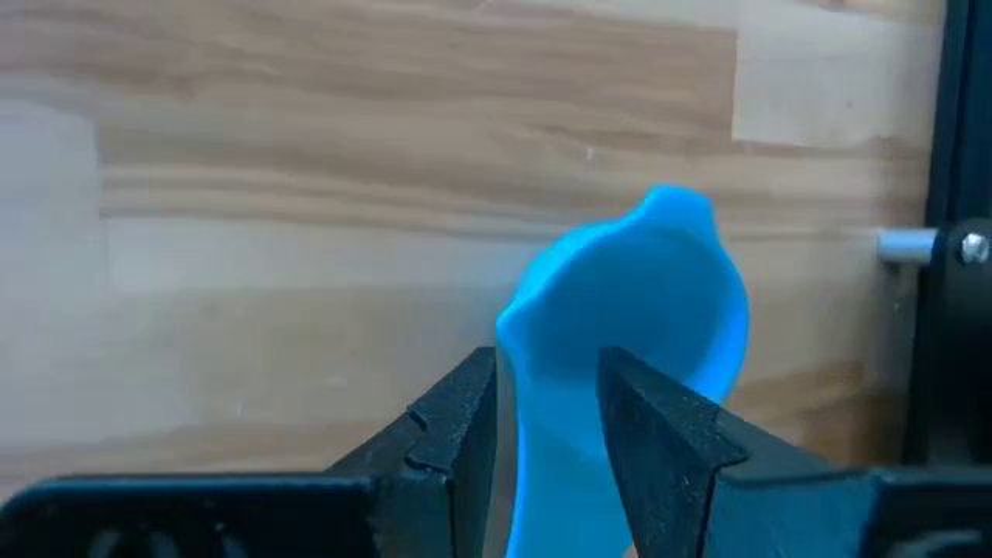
What is the Euclidean distance from the gripper fingertips to the blue cup in cm? No need to be exact. Digits only.
3
